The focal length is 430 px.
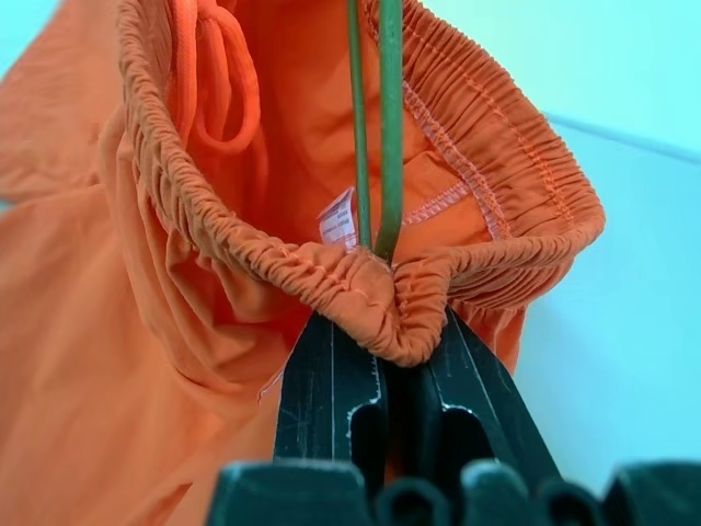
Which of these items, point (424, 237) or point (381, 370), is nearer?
point (381, 370)

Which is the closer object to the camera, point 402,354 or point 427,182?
point 402,354

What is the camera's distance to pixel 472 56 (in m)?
0.137

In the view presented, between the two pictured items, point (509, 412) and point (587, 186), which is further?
point (587, 186)

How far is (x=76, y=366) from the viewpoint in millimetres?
201

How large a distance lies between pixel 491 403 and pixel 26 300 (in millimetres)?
238

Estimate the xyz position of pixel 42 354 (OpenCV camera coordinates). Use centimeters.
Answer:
(-14.6, 4.4, 20.5)

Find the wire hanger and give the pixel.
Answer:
[389,122]

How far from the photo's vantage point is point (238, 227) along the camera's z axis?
70 mm

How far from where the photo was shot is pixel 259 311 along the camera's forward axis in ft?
0.299

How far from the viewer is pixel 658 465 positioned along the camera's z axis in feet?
0.160

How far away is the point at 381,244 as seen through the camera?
103 mm

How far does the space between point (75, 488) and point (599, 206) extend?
22.6 centimetres

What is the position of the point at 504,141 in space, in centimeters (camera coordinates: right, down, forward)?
(4.9, -3.7, 13.3)

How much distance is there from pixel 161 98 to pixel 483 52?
4.09 inches

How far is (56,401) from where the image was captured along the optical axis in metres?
0.196

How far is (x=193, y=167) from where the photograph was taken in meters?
0.076
